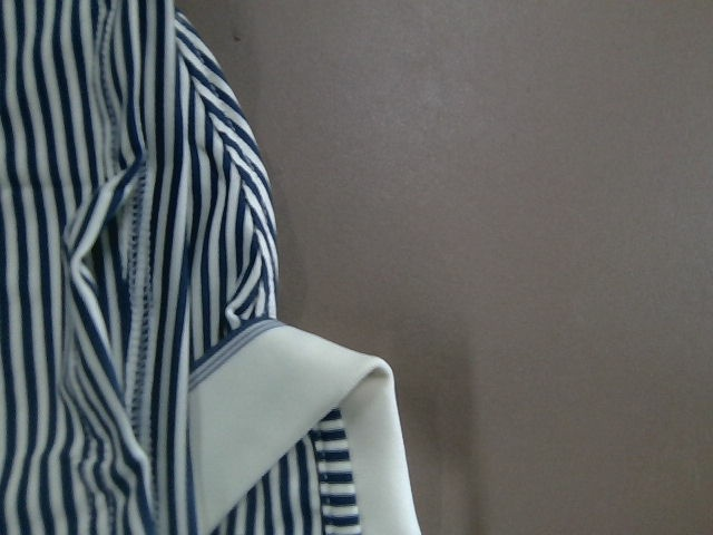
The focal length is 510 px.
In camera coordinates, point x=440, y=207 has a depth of 191mm.
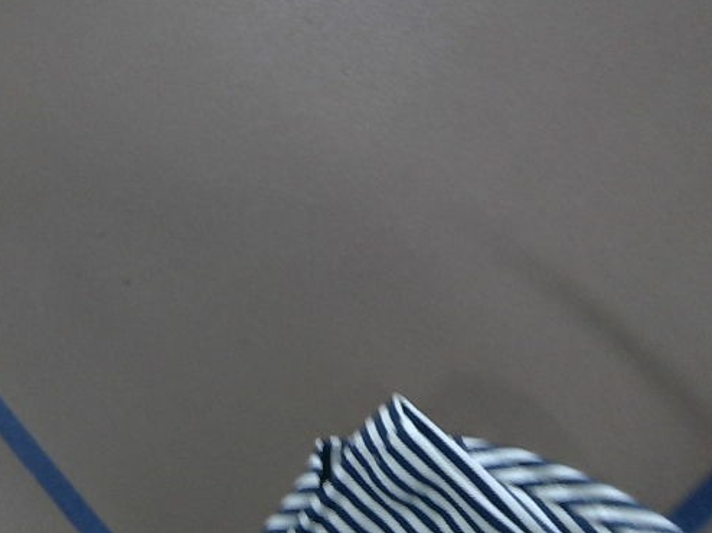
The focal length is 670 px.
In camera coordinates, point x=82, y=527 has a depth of 247mm.
